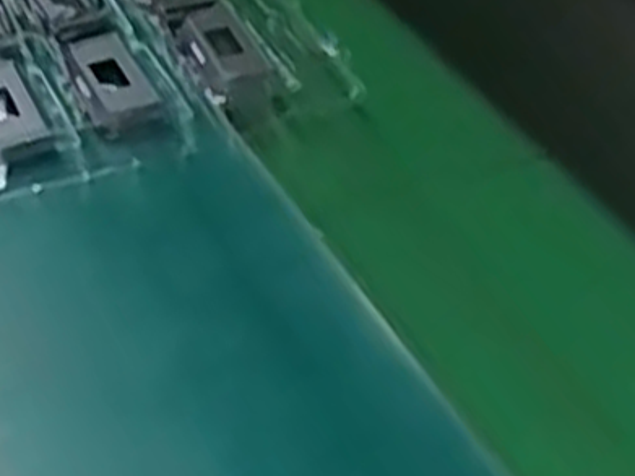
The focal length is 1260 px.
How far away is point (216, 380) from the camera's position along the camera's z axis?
0.483m

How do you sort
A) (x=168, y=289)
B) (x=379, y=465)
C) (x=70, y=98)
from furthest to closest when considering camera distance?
(x=70, y=98)
(x=168, y=289)
(x=379, y=465)

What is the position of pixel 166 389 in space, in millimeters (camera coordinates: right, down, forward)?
(-57, 57, 473)

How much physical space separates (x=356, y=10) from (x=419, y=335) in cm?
17.2

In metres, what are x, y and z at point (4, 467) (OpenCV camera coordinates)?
(-0.114, 0.084, 0.448)

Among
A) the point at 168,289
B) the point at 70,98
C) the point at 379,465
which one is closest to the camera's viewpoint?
the point at 379,465

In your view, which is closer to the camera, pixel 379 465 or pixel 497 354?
pixel 379 465

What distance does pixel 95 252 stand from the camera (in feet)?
1.772

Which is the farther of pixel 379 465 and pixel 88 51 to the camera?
pixel 88 51

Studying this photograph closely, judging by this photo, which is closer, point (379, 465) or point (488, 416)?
point (379, 465)

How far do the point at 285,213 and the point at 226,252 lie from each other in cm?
3.4

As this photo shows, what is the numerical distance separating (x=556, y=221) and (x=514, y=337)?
6.1 cm

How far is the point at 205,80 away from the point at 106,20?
7.6 centimetres

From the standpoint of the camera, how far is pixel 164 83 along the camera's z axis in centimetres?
62.0

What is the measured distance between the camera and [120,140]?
0.596 metres

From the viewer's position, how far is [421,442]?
47.2 cm

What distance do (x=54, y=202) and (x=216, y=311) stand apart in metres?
0.108

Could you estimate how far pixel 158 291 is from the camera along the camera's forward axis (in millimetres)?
519

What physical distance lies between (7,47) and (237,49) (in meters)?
0.119

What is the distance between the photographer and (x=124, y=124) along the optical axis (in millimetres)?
600

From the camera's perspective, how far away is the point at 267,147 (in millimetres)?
613

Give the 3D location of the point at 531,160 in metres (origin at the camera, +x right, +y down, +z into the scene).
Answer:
(0.107, -0.039, 0.647)

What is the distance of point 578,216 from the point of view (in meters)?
0.645
